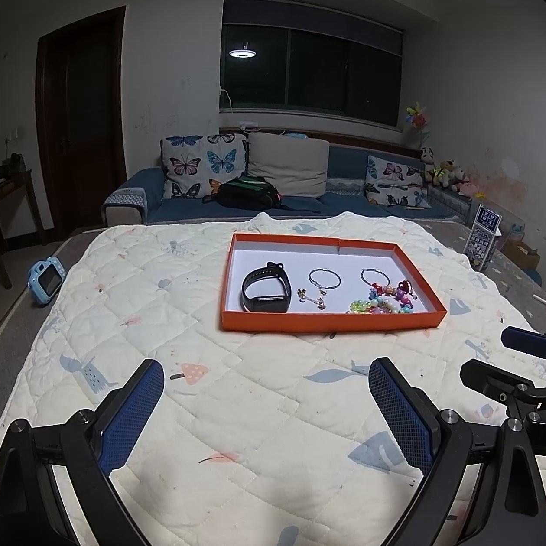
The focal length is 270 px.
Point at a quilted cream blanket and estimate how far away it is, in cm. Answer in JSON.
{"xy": [265, 443], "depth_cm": 19.6}
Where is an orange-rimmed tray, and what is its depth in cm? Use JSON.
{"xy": [301, 253], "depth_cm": 45.0}
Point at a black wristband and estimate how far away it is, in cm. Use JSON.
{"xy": [268, 304], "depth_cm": 31.6}
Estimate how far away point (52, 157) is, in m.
1.58
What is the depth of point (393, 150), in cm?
218.7
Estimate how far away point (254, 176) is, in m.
1.82
